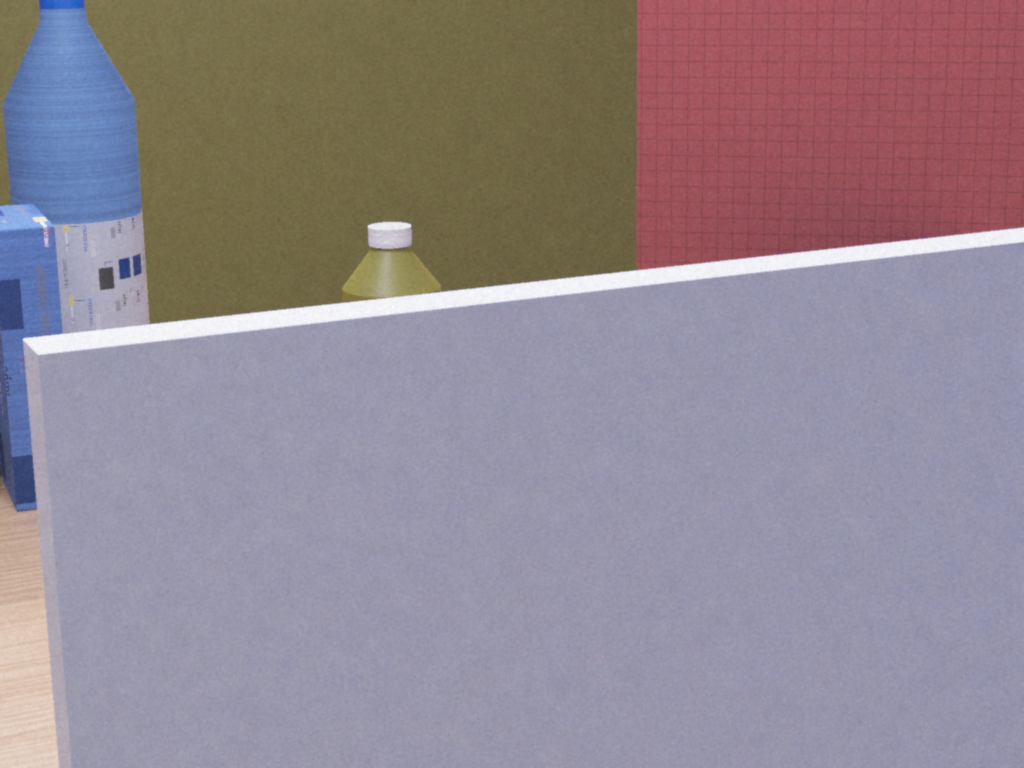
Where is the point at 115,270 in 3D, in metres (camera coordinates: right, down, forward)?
(-0.271, -0.077, 1.254)

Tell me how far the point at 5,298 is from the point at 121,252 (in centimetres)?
16.2

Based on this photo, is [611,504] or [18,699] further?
[18,699]

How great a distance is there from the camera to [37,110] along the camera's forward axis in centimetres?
121.5

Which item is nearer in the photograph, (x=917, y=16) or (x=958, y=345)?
(x=958, y=345)

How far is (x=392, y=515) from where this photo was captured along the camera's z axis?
1.769 ft

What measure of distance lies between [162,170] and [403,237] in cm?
53.9

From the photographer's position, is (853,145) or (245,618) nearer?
(245,618)

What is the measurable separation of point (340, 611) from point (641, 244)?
3483mm

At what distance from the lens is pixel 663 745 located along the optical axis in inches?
23.69

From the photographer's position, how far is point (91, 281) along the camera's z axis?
1.246 m

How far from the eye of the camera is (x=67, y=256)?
1239 millimetres

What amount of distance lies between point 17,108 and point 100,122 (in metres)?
0.055

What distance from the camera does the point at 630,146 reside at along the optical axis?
1948 mm

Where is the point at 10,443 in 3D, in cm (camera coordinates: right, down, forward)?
(-30.7, 3.6, 112.5)

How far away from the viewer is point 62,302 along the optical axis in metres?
1.247

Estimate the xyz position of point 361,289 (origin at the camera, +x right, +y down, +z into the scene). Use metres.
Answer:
(-0.104, -0.065, 1.267)

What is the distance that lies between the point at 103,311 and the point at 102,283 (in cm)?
1.9

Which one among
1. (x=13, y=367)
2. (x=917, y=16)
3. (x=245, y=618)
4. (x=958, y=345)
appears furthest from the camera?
(x=917, y=16)

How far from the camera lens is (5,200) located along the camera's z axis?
66.10 inches

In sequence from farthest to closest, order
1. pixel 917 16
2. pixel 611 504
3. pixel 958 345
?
1. pixel 917 16
2. pixel 958 345
3. pixel 611 504

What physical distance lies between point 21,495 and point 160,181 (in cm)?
65.8

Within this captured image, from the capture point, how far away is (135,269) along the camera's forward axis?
1.270 meters
